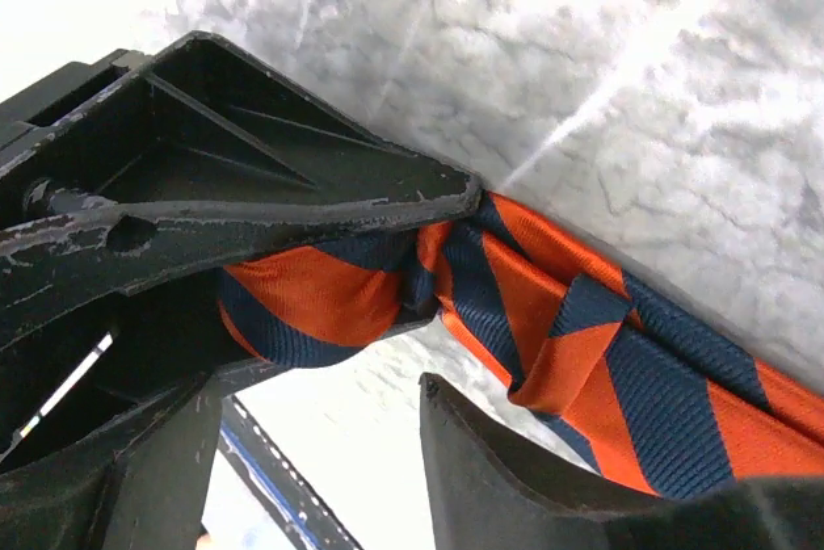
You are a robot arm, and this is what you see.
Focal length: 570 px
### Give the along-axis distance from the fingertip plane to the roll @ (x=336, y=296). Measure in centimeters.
1.0cm

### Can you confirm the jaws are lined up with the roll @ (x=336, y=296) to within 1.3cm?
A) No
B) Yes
A) No

